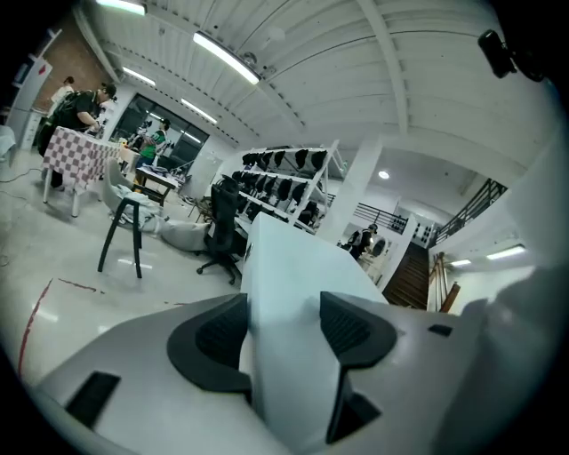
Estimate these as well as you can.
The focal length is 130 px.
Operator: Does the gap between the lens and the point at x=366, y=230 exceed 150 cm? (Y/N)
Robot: Y
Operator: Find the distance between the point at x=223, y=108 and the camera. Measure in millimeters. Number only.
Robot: 2875
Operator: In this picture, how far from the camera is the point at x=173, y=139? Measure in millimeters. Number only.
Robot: 3491
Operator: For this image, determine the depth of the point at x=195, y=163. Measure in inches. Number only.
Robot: 161.8
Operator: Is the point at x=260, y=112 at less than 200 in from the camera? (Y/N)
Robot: Y
